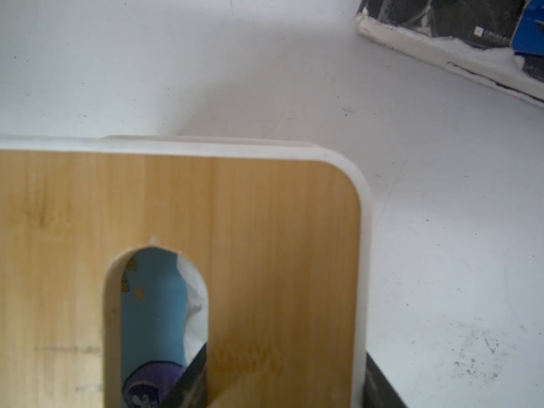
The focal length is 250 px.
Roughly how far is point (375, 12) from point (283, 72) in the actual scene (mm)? 60
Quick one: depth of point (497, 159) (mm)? 167
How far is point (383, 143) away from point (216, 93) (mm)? 116
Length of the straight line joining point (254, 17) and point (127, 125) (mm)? 108
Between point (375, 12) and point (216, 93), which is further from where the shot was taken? point (216, 93)
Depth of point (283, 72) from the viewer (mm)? 169
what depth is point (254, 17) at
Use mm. 167
